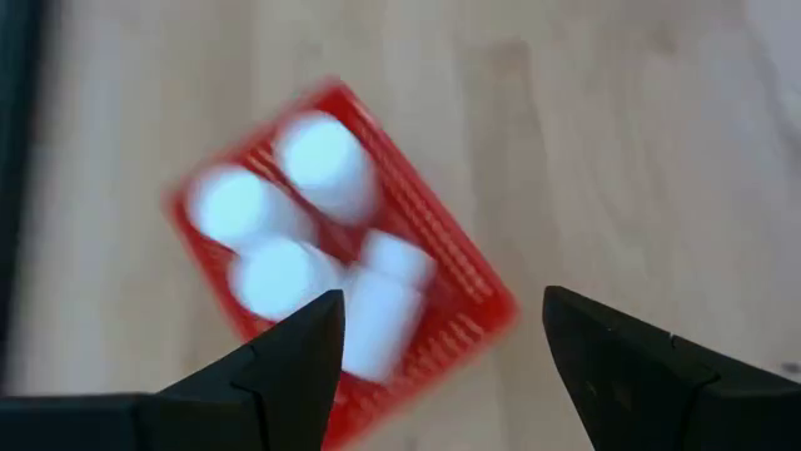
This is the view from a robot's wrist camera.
From the jaws, how far left or right is the basket at pixel (469, 282)?
Answer:
For the basket at pixel (469, 282): 2.3 cm right.
how far forward along the gripper's pointing direction is the basket at pixel (469, 282) relative to the finger tips
Answer:
Looks like 8.7 cm.
